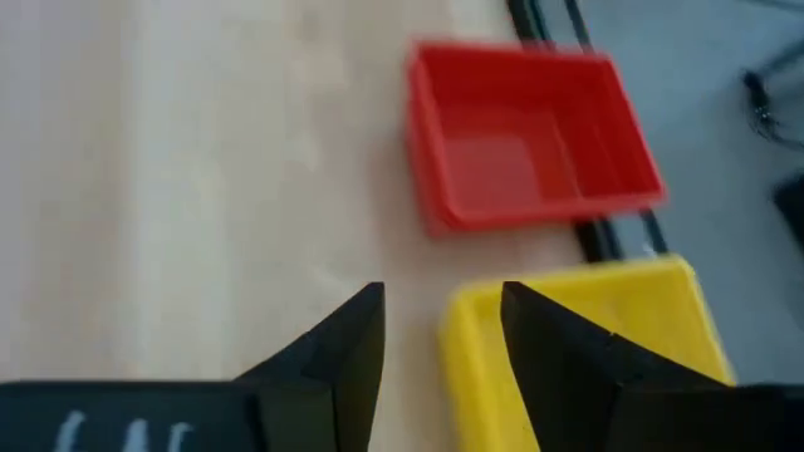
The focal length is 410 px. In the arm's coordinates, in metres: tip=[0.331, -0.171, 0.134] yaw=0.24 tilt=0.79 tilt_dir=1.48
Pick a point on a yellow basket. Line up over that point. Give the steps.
Yellow basket: at (638, 312)
Spot straight below the gripper: (344, 349)
Gap right in the picture ≈ 0.185 m
Gap up in the picture ≈ 0.026 m
Picture right, in the arm's axes = (cos(yaw), sin(yaw)) = (cos(0.24), sin(0.24)) = (0.971, 0.238)
Picture up, in the arm's axes = (-sin(yaw), cos(yaw)) = (-0.238, 0.971)
Move = gap right * picture right + gap up * picture up = 0.185 * (0.971, 0.238) + 0.026 * (-0.238, 0.971) = (0.173, 0.069) m
Goal = tip + move = (0.331, -0.171) + (0.173, 0.069) = (0.504, -0.102) m
Length of the move = sqrt(0.173^2 + 0.069^2) = 0.186 m
Lined up already (within 0.02 m)? 0.186 >= 0.02, so no
